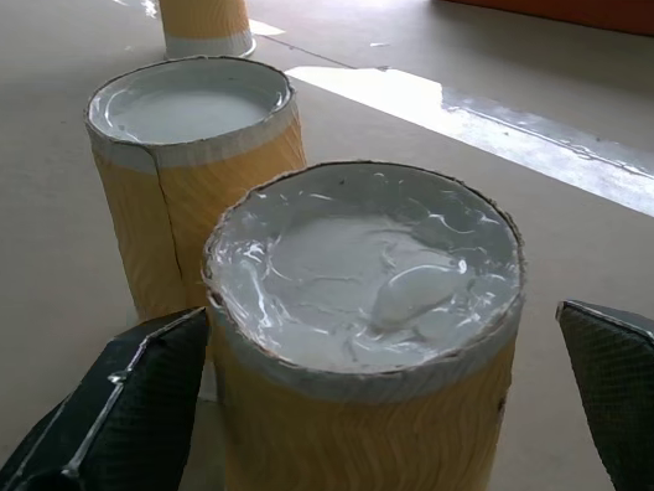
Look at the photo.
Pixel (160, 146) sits 4 inches from the camera.
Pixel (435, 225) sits 4 inches from the camera.
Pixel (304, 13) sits 18 inches from the camera.
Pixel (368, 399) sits 3 inches from the camera.
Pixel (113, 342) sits 3 inches from the camera.
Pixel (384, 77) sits 13 inches from the camera.
